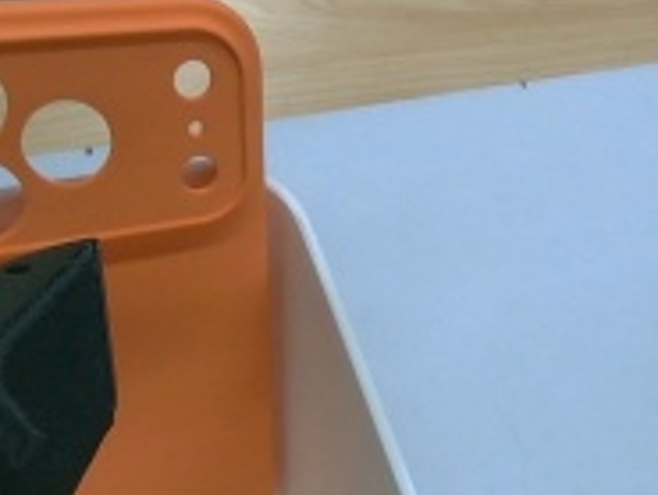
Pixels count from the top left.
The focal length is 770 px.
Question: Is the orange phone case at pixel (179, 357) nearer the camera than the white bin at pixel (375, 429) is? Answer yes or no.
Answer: no

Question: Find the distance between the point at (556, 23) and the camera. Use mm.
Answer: Around 435 millimeters.

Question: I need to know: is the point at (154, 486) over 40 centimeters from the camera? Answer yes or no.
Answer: no

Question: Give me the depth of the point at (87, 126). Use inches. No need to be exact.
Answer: 13 inches.

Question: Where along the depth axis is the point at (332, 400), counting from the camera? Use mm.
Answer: That's 181 millimeters.

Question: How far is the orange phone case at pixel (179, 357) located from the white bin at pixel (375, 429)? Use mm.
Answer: Close to 55 millimeters.

